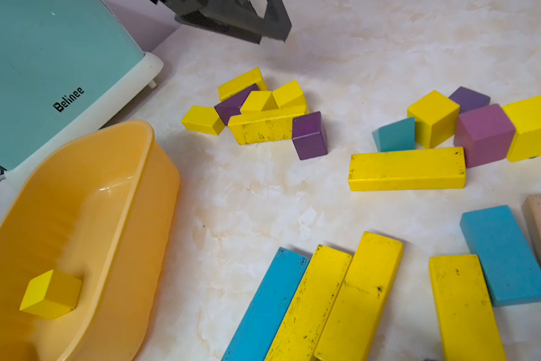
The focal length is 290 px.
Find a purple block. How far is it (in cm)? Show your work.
Location: (484, 135)
Endpoints: (476, 109), (491, 161)
Size in the image = sqrt((491 - 476)^2 + (161 - 109)^2) = 54 px
Physical size ≈ 4.0 cm
Distance from the camera = focal length * physical size / size in the image = 290 * 4.0 / 54 = 21.5 cm
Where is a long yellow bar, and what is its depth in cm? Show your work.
Location: (345, 343)
Endpoints: (337, 297), (382, 312)
Size in the image = sqrt((382 - 337)^2 + (312 - 297)^2) = 47 px
Physical size ≈ 3.1 cm
Distance from the camera = focal length * physical size / size in the image = 290 * 3.1 / 47 = 19.1 cm
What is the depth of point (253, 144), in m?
0.332
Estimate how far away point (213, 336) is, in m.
0.227
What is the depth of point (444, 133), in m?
0.247
